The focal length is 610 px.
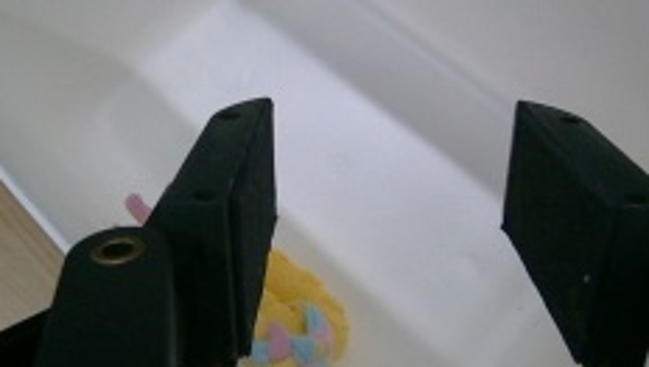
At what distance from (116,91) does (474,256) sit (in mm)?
193

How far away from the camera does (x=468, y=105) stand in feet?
0.96

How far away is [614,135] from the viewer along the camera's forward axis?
0.833 feet

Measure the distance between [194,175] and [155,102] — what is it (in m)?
0.24

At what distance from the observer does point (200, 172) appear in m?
0.08

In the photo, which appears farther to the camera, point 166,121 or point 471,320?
point 166,121

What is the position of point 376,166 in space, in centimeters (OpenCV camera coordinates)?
(2.5, -0.9, 29.3)

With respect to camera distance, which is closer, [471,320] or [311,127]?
[471,320]

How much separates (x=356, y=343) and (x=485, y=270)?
0.214ft

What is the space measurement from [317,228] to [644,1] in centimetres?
16.4

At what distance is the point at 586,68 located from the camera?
241mm

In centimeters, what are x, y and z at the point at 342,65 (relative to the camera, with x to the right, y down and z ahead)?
(1.0, -6.1, 30.9)

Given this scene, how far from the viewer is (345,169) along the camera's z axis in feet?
0.96

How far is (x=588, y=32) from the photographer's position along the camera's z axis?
0.745 feet

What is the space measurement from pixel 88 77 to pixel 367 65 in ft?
0.45

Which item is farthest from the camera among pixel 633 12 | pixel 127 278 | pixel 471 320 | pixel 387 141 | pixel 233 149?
pixel 387 141

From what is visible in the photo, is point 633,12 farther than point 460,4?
No

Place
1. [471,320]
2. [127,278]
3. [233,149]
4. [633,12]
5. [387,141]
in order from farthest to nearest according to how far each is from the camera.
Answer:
1. [387,141]
2. [471,320]
3. [633,12]
4. [233,149]
5. [127,278]

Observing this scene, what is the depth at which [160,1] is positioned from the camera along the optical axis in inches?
11.91

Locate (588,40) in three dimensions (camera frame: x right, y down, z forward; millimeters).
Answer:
(103, -56, 230)

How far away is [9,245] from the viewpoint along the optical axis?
0.30m

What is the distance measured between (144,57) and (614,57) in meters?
0.22

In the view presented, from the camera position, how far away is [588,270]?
3.08 inches
